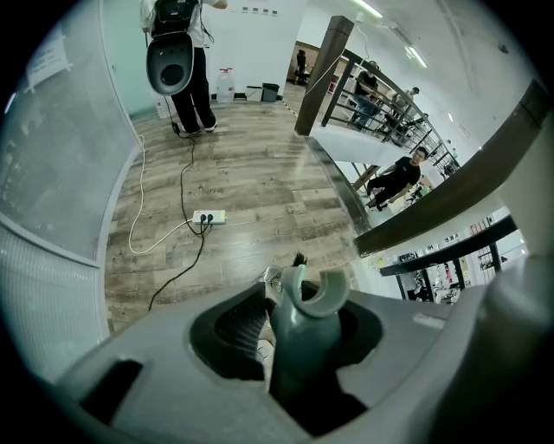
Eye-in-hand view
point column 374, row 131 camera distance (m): 1.66
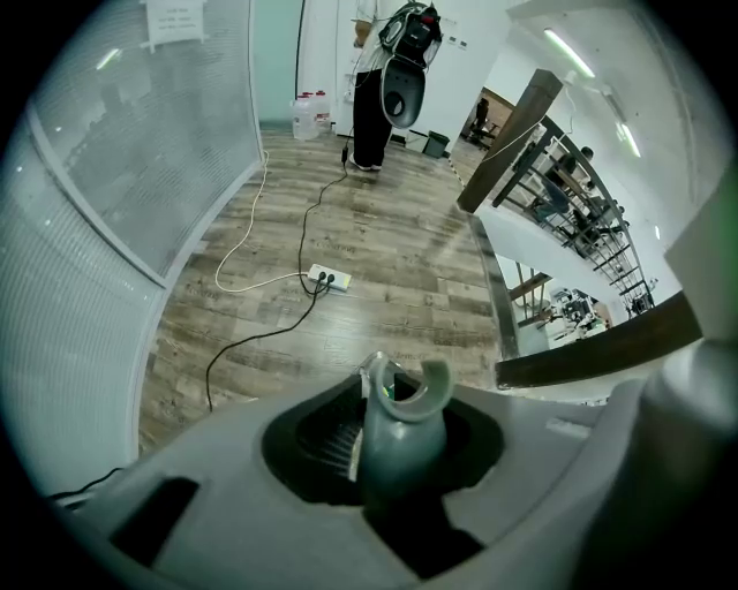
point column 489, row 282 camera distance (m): 1.11
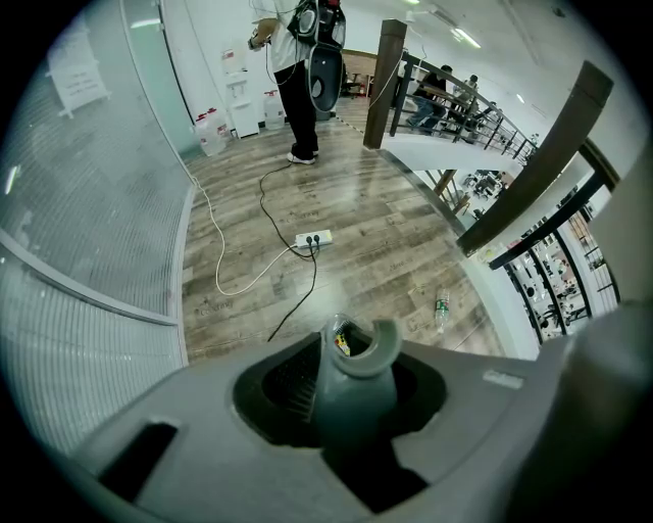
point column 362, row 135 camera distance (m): 1.74
